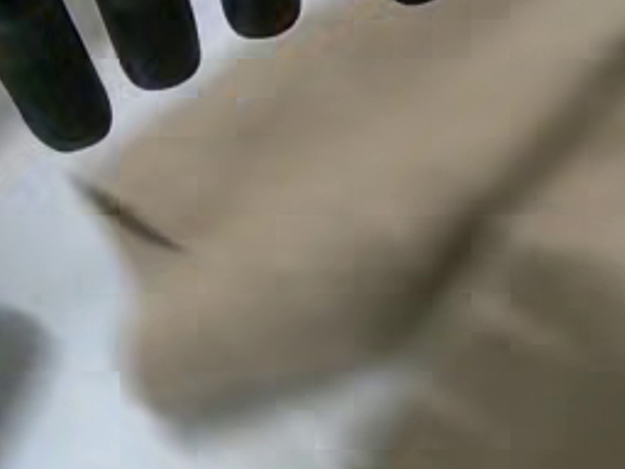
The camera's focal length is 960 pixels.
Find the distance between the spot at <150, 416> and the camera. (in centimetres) 34.3 cm
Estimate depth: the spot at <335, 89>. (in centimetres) 44.4 cm
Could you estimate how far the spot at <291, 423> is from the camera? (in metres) 0.295 m
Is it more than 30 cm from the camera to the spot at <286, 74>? yes
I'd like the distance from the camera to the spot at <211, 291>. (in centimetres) 37.0 cm
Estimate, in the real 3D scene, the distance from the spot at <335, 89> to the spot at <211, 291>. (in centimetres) 12.4 cm
